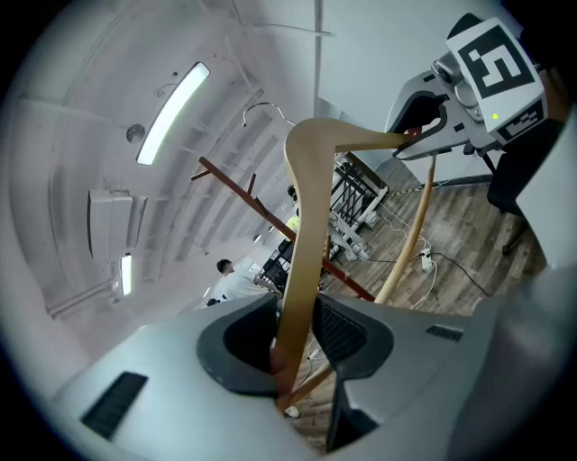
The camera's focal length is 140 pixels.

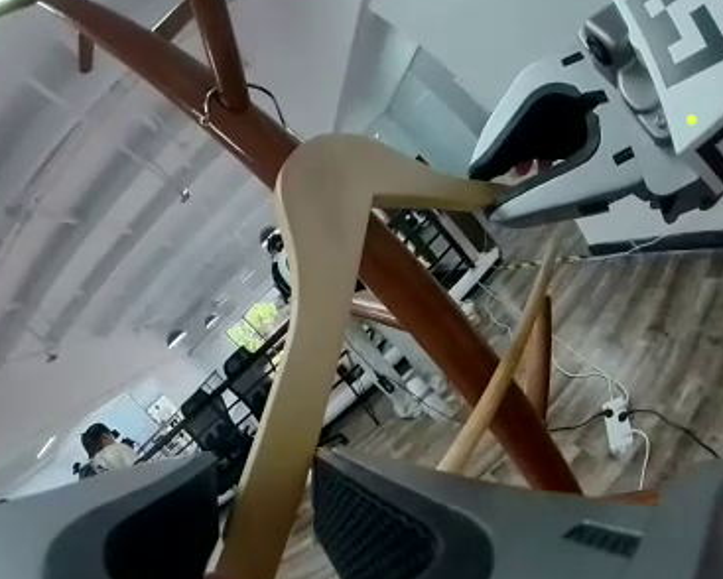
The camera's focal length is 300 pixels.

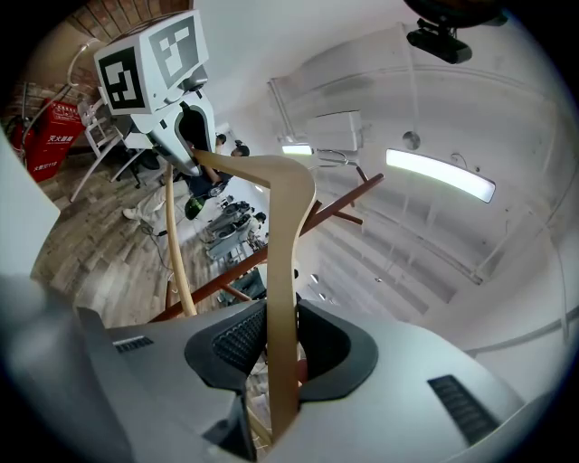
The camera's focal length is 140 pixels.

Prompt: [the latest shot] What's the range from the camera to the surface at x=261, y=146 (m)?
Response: 3.51

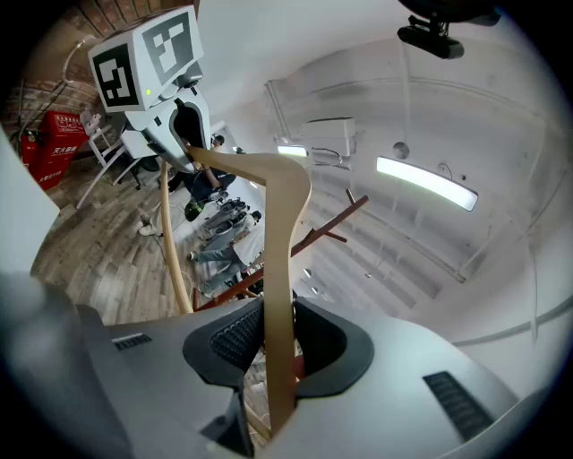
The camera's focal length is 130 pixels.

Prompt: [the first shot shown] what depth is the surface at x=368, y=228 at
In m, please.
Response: 2.50

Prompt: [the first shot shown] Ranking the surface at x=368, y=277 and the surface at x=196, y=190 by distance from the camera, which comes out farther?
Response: surface at x=196, y=190

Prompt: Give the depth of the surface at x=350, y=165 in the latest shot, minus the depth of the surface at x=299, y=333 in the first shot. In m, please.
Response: 1.59

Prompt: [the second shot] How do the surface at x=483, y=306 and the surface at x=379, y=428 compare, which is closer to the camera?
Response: surface at x=379, y=428

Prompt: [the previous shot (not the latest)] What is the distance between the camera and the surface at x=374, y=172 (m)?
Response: 1.99

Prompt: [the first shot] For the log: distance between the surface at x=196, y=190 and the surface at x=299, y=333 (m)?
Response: 3.64

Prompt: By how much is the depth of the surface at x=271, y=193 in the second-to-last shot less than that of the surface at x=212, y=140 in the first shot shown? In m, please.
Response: 1.97

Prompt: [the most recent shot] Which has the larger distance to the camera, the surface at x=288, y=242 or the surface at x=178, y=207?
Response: surface at x=178, y=207

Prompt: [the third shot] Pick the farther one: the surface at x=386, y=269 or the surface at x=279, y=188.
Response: surface at x=386, y=269

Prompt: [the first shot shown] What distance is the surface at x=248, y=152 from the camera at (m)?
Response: 3.45

